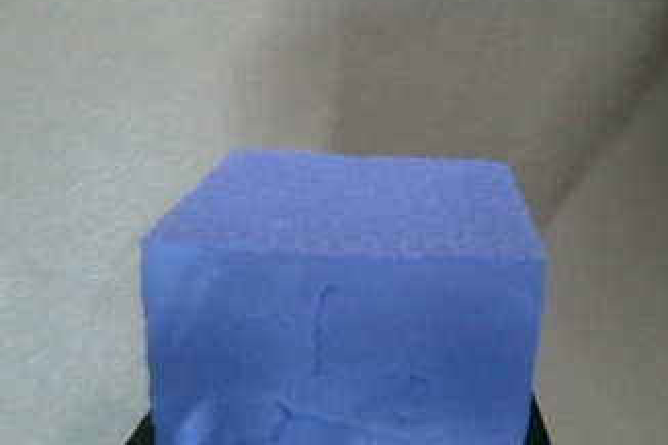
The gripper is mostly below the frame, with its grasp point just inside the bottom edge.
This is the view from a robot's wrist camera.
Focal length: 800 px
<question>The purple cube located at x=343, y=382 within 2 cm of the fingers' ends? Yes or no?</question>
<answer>no</answer>
